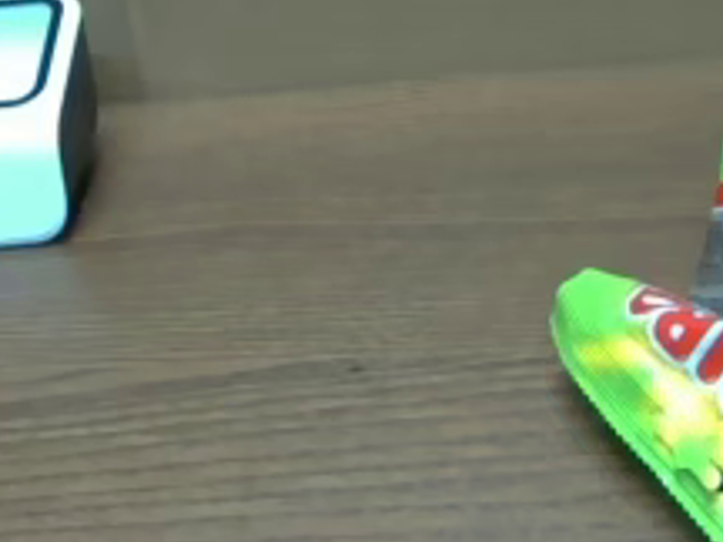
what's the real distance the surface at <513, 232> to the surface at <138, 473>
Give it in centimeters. 19.5
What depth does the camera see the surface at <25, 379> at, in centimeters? 41.8
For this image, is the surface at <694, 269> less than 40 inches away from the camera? Yep
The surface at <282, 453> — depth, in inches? 14.8
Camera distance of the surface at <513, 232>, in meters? 0.478
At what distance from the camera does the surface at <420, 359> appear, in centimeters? 41.3
